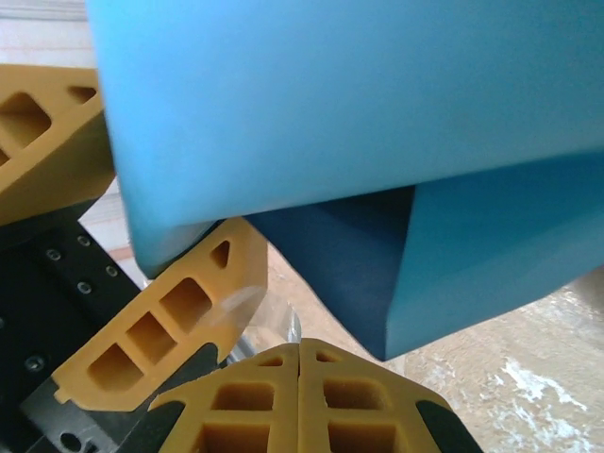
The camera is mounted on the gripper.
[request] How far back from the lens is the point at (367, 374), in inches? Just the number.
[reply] 2.9
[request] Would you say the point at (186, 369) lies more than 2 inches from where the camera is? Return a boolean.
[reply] true
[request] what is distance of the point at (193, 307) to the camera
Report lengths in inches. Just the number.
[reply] 3.8
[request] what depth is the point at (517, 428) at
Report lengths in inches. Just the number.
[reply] 4.3
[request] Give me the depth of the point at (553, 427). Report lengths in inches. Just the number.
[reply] 4.0
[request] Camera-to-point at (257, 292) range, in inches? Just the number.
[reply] 4.1
